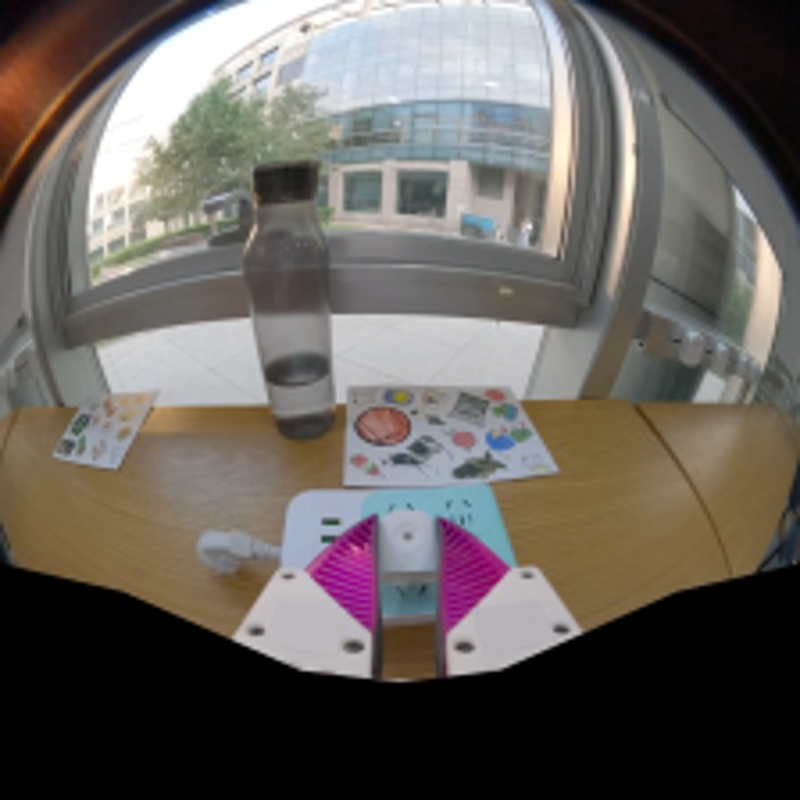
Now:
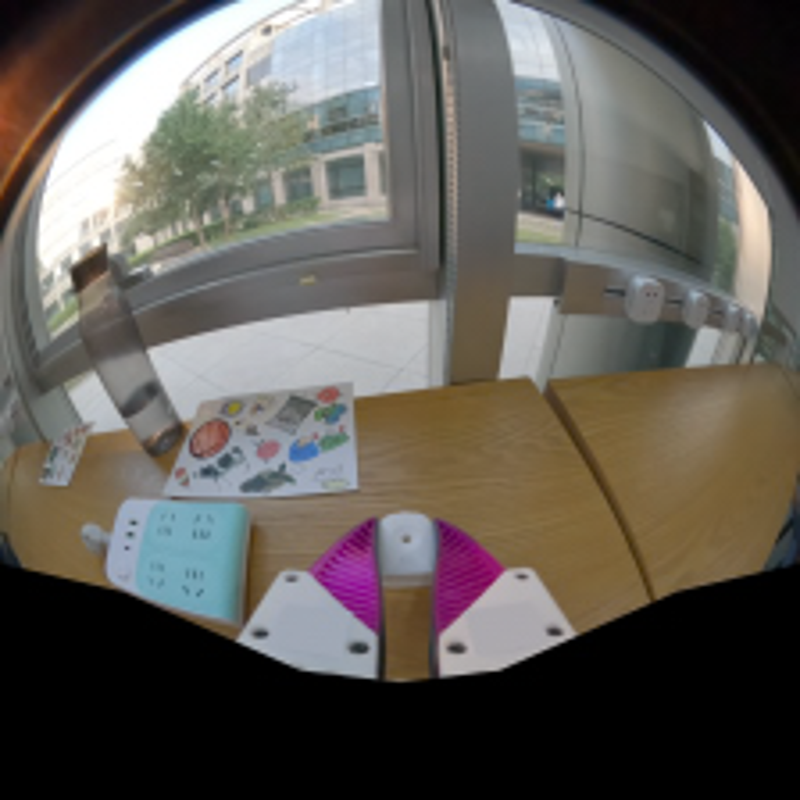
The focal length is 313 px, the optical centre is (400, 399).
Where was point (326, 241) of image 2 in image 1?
[513, 259]
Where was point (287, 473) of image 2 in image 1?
[495, 460]
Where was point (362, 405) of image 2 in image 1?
[529, 407]
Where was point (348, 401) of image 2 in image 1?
[515, 402]
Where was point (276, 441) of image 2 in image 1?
[469, 432]
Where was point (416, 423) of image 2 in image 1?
[573, 424]
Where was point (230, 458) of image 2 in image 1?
[424, 446]
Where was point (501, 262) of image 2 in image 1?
[634, 311]
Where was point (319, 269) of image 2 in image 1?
[510, 283]
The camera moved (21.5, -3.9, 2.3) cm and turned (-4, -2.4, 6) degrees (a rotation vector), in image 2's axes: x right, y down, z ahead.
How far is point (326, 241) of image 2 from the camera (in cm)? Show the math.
In image 1: (513, 259)
Lens distortion: too large to triangulate
Estimated depth ≈ 30.2 cm
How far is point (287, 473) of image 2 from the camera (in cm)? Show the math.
In image 1: (495, 460)
Lens distortion: too large to triangulate
Estimated depth ≈ 27.0 cm
